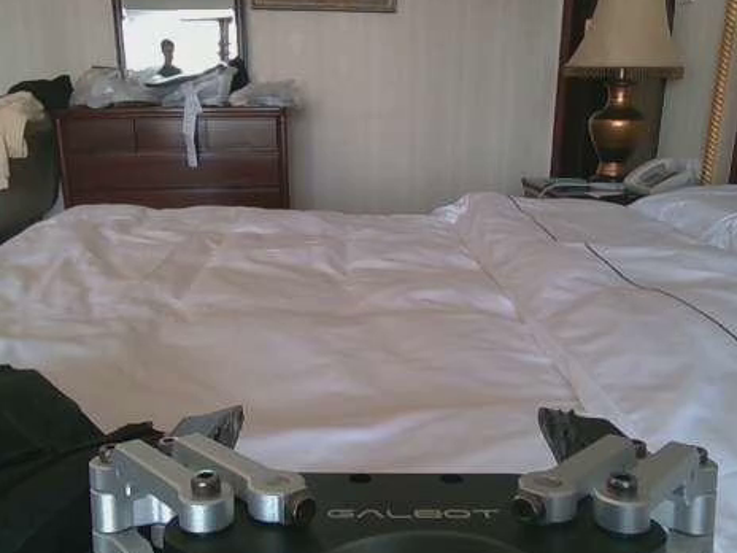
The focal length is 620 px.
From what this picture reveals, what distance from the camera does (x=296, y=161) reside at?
12.221 ft

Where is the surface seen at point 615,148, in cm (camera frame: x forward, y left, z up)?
(247.1, -98.0, 50.9)

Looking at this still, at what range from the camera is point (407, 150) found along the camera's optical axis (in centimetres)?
375.9

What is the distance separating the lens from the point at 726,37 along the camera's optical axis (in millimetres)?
2147

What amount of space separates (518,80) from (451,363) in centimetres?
327.3

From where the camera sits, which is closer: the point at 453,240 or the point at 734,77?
the point at 453,240

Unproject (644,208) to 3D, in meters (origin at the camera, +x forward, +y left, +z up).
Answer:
(1.786, -0.790, 0.194)

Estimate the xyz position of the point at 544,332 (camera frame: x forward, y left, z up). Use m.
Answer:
(0.838, -0.236, -0.076)

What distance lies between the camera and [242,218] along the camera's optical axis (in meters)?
1.67

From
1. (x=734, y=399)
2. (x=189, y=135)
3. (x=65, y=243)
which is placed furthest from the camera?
(x=189, y=135)

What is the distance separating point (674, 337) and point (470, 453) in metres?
0.30

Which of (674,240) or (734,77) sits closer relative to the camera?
(674,240)

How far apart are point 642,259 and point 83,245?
114.8cm

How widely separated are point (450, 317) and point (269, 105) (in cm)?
250.4

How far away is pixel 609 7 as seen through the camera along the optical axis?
2.33m

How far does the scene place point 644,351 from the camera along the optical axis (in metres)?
0.69

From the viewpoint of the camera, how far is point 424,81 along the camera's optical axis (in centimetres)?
365.4

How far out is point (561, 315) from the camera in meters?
0.86

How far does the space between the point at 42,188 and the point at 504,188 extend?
2658mm

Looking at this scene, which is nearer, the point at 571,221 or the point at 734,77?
the point at 571,221

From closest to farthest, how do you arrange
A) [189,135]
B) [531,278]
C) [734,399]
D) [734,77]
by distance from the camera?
[734,399] < [531,278] < [734,77] < [189,135]

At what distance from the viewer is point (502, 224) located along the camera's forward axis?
139.1cm

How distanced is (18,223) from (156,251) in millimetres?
2365
